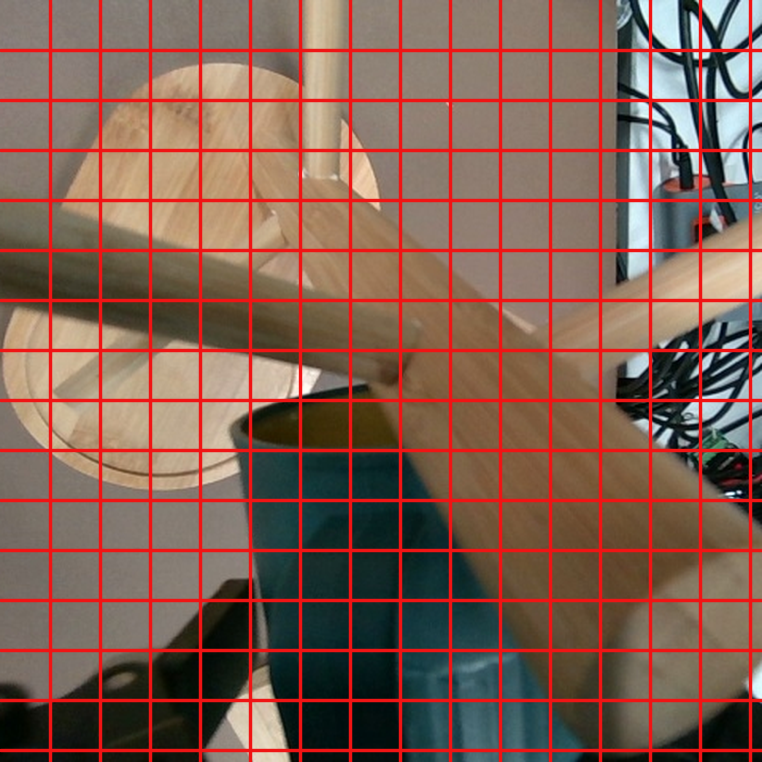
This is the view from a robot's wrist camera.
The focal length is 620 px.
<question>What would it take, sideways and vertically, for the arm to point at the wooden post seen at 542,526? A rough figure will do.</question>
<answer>Roughly 2cm right and 6cm up.</answer>
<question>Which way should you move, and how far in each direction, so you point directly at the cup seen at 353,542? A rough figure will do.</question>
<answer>Go 1cm left and 4cm up.</answer>
